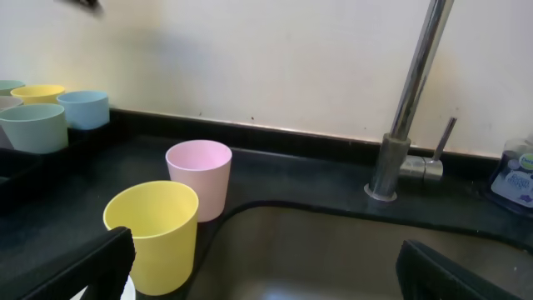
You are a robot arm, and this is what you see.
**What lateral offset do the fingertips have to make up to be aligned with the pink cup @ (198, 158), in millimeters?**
left 96

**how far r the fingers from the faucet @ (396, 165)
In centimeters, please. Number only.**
30.6

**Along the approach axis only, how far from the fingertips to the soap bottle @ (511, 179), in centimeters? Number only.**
23.6

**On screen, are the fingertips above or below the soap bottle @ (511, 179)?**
below

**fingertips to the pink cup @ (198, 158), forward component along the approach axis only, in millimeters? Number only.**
198

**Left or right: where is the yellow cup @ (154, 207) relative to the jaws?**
left

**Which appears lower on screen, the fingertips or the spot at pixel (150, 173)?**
the fingertips

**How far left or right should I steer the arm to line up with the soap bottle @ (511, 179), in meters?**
right 0.316

